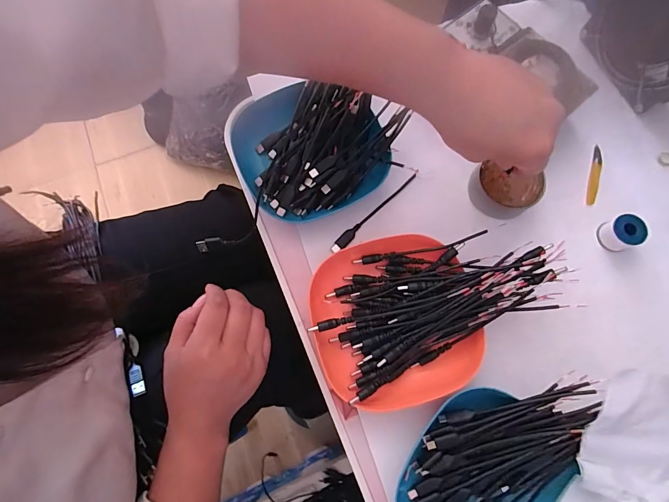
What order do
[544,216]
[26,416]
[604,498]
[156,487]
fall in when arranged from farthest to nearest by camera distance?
[544,216], [156,487], [604,498], [26,416]

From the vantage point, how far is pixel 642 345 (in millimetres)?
332

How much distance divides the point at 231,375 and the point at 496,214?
11.45 inches

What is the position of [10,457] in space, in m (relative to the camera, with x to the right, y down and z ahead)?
(-0.176, 0.113, 0.203)

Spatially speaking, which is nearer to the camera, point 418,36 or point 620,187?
point 418,36

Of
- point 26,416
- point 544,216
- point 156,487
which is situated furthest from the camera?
point 544,216

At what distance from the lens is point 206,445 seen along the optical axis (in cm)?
33.0

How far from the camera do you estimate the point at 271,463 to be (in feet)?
2.52

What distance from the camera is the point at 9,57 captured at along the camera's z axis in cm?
17.8

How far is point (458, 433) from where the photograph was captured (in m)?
0.30

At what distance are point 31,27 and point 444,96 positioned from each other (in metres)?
0.23

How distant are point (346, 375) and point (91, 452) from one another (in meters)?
0.19

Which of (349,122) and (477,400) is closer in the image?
(477,400)

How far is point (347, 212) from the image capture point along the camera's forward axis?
14.27 inches

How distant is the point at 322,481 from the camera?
2.037 ft

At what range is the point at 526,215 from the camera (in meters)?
0.37

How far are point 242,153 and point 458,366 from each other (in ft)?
0.94

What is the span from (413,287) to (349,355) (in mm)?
82

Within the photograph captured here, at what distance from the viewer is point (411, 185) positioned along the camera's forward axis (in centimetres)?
37.8

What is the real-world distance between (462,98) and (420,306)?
165 mm

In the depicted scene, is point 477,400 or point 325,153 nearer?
point 477,400

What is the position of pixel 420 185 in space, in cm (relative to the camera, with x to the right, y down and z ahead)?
(8.7, -6.6, 37.9)

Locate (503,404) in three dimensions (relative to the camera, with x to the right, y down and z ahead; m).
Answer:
(0.137, 0.124, 0.301)
